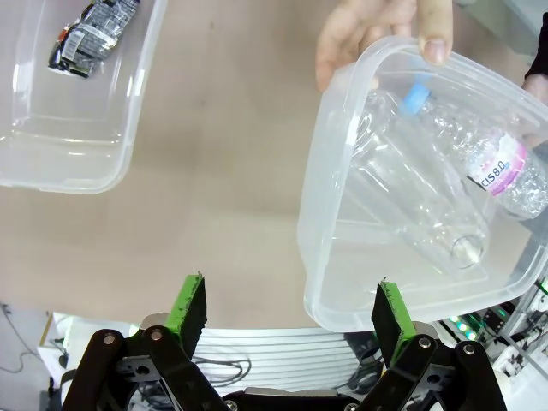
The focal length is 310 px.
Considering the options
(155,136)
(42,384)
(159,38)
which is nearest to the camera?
(159,38)

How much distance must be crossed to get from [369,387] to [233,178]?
93.3 centimetres

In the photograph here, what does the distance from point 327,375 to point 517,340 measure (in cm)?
141.2

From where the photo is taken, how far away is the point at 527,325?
1.339m

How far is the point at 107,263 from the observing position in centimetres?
38.4

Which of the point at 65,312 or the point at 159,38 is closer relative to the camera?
the point at 159,38

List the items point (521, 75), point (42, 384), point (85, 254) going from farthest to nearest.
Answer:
point (42, 384) > point (521, 75) > point (85, 254)

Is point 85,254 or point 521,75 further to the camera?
point 521,75

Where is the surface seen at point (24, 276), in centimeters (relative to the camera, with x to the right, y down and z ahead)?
(-38.0, 10.2, 35.5)

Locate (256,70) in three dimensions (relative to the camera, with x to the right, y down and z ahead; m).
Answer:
(-0.020, -0.161, 0.334)

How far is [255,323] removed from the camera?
493 millimetres

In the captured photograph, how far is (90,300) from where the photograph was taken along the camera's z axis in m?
0.399

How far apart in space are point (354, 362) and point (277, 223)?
68.8 centimetres

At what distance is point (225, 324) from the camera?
47.8cm

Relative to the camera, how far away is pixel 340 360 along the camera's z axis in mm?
848

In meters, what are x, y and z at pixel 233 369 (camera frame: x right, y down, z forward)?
(-0.107, 0.419, 0.740)

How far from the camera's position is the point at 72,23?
0.831 ft

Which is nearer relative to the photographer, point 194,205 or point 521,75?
point 194,205

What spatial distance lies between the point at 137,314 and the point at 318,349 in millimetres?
546

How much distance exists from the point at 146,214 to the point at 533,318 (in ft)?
6.735

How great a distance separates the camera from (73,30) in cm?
23.2

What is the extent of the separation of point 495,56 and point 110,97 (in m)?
0.600

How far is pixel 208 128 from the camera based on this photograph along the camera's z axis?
349 mm
